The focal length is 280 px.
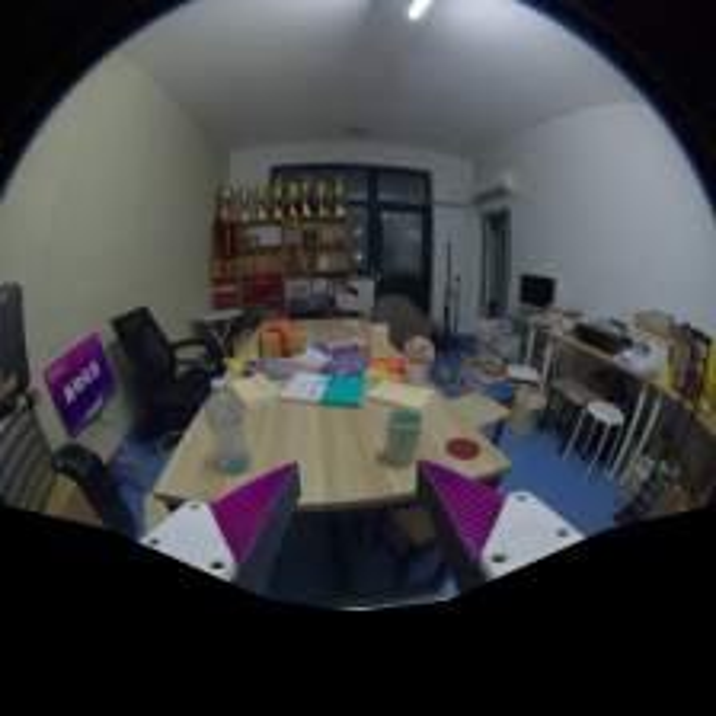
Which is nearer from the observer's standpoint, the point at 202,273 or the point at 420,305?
the point at 202,273

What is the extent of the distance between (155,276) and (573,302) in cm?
388.9

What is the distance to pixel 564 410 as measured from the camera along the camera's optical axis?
1.97 m

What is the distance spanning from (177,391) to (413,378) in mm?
1395

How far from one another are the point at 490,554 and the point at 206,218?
380.0 centimetres

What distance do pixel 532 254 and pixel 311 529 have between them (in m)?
3.38

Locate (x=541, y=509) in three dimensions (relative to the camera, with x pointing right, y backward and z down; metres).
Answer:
(0.069, -0.076, 0.058)

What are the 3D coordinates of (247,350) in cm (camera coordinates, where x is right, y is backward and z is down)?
(-58.4, -137.8, -3.4)

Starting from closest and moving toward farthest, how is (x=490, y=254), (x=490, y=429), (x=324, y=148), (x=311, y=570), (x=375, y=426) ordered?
(x=375, y=426), (x=311, y=570), (x=490, y=429), (x=324, y=148), (x=490, y=254)

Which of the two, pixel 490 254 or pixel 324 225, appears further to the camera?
pixel 490 254

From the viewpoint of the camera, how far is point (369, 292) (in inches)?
153.13

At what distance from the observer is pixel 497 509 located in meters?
0.09

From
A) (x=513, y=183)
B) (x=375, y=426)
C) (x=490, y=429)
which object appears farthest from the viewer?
(x=513, y=183)

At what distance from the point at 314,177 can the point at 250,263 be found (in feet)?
5.02

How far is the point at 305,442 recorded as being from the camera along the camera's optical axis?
69.3 cm

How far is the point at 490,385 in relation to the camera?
2.33 meters

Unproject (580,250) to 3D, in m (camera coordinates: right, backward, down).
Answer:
(2.068, -1.833, -0.990)

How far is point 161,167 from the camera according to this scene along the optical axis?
148.3 cm

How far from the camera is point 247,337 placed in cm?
313.6

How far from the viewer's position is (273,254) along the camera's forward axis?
3445 mm

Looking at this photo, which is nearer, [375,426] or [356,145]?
[375,426]

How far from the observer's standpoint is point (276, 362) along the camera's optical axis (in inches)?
46.96

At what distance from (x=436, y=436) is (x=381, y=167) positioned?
13.128 feet
